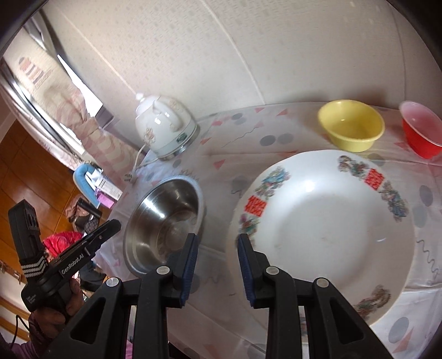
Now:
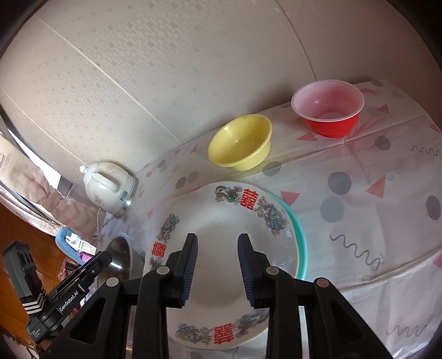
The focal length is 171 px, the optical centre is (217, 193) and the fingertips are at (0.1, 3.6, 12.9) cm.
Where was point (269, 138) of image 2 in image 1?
[382, 132]
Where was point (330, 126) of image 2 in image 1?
[426, 145]
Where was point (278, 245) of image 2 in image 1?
[398, 231]
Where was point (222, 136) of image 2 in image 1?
[333, 108]
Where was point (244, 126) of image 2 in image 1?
[351, 109]
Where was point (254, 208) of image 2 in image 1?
[378, 189]
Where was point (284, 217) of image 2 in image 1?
[406, 206]
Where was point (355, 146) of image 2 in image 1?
[435, 171]
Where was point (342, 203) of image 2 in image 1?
[426, 213]
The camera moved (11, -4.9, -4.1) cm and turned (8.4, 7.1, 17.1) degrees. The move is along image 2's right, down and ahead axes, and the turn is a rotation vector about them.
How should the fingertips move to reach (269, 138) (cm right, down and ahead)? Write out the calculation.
Match in image 1: (382, 132)
Lens distortion: too large to triangulate
Depth by eye ~ 22.4 cm
Right of the camera ~ 7.3 cm
Down from the camera ~ -7.6 cm
Offset = (right, down, depth) - fingertips = (7.3, -7.6, 22.4) - (0.1, 3.6, 12.9) = (7.2, -11.2, 9.5) cm
Between the fingers? no
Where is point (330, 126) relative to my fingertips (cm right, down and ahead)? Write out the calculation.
Match in image 1: (426, 145)
Lens distortion: too large to triangulate
Depth by eye ~ 17.2 cm
Right of the camera ~ 14.6 cm
Down from the camera ~ -8.5 cm
Offset = (right, down, depth) - fingertips = (14.6, -8.5, 17.2) - (0.1, 3.6, 12.9) = (14.5, -12.1, 4.3) cm
Between the fingers? no
